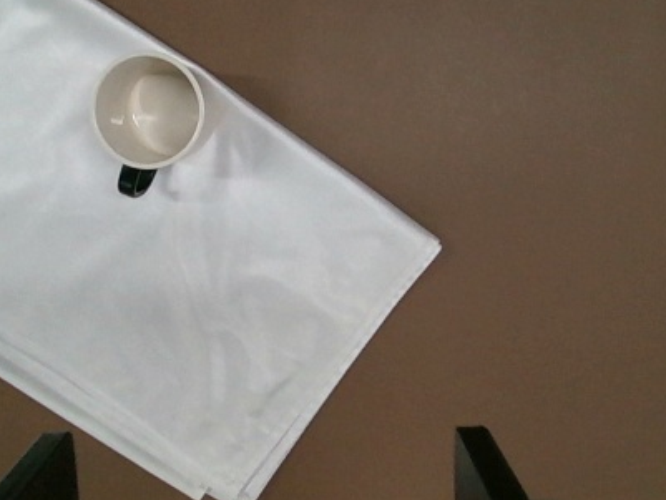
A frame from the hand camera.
Q1. camera to the spot at pixel <407, 288> longer than camera to the spot at pixel <120, 62>? Yes or no?
A1. yes

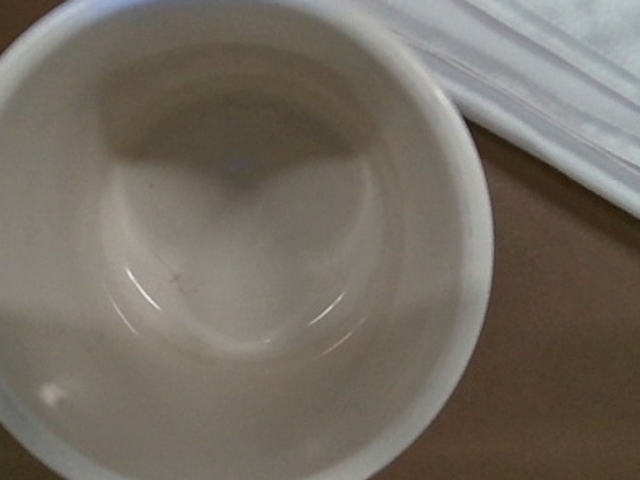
Q2. camera to the spot at pixel <545, 80> longer than camera to the spot at pixel <51, 130>? Yes or no?
A2. yes

